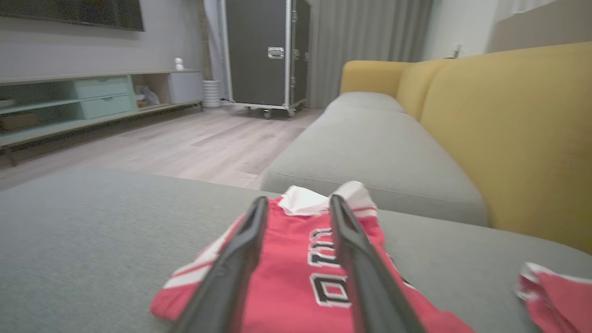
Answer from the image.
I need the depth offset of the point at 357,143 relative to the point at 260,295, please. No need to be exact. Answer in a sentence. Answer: The gap is 53 centimeters.
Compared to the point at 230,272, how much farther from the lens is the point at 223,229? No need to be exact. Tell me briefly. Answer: 23 centimeters farther.
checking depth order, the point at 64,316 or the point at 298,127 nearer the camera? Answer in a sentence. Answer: That's the point at 64,316.
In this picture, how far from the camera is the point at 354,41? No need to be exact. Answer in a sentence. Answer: The camera is 309 centimeters from the point at 354,41.
